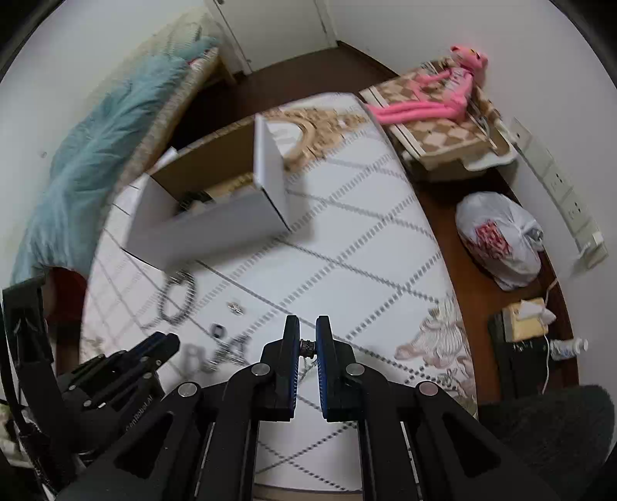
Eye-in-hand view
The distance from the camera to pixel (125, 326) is 247 mm.
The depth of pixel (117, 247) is 328 mm.
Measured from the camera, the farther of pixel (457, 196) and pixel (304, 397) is pixel (457, 196).
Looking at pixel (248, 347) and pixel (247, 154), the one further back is pixel (247, 154).
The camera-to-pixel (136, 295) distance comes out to 260 mm.
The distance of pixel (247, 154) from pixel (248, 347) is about 216 mm.
